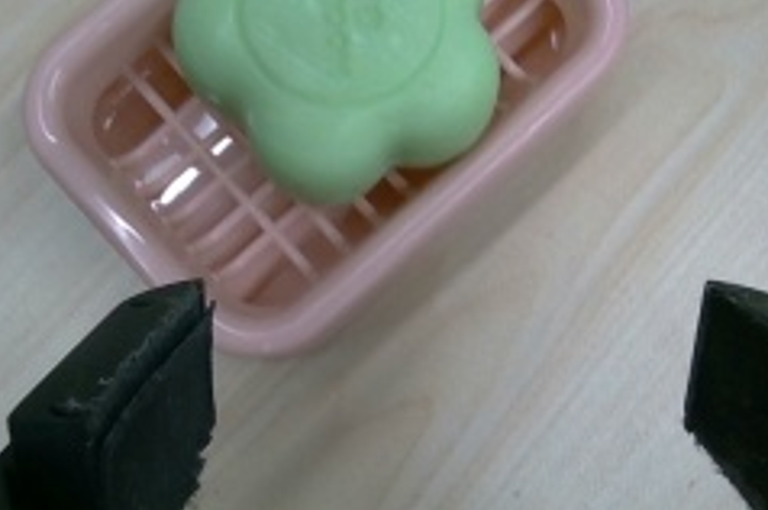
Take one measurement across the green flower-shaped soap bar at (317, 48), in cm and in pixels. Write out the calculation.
Actual size ~ 6.0 cm
Endpoints: (179, 48), (492, 48)
Size in pixels = 492 - 179 = 313 px
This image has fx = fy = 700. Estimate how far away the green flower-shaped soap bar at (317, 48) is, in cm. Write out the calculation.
Distance = focal length * actual size / size in pixels = 700 * 6.0 / 313 = 13.4 cm
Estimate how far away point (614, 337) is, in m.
0.181
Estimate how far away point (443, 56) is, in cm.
13.0
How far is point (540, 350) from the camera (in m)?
0.180
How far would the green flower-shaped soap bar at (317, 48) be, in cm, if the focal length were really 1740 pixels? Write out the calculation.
Distance = focal length * actual size / size in pixels = 1740 * 6.0 / 313 = 33.4 cm
